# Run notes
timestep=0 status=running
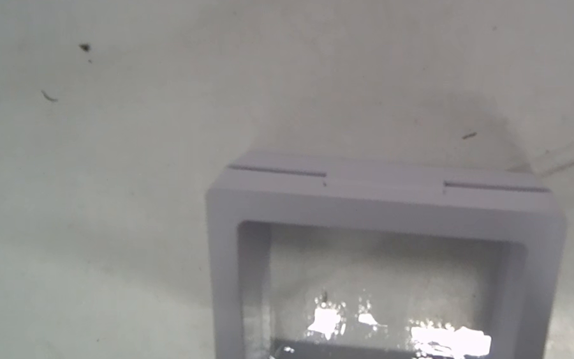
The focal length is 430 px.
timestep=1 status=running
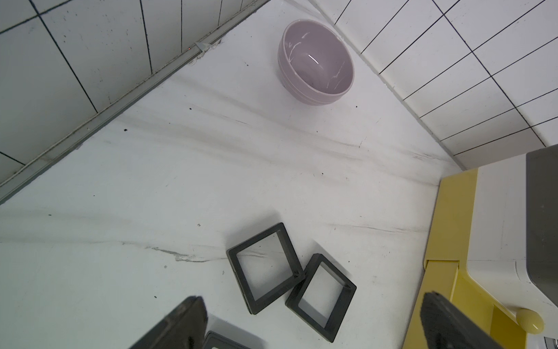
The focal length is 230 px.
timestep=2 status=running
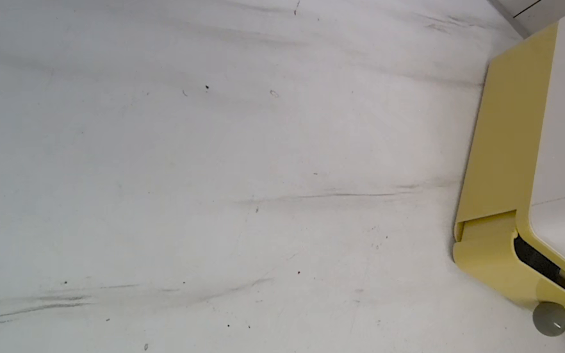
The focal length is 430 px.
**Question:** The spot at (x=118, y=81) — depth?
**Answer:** 10.2 inches.

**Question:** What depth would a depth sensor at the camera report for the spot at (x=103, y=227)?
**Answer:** 9.4 inches.

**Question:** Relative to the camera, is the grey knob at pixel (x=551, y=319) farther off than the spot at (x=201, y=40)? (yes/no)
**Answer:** Yes.

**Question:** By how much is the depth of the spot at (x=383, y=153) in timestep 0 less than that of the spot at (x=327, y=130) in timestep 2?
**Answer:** 8.9 inches.

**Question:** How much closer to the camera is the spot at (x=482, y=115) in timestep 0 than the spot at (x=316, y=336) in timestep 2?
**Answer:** 7.7 inches.

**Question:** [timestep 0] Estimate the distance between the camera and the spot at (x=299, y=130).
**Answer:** 3.7 inches.

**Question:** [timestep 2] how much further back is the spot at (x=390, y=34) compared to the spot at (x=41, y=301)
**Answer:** 6.1 inches.

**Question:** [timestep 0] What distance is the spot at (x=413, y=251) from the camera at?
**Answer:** 3.9 inches.

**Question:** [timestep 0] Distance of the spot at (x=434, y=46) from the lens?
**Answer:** 3.2 inches.

